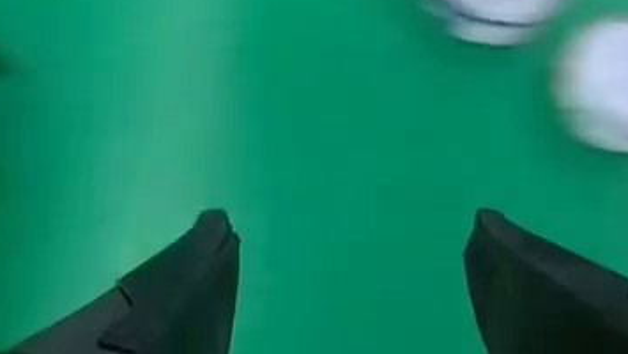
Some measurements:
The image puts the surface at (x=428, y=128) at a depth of 371 mm.
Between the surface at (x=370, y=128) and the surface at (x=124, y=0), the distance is 187 mm.
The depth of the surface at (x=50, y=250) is 329 mm.
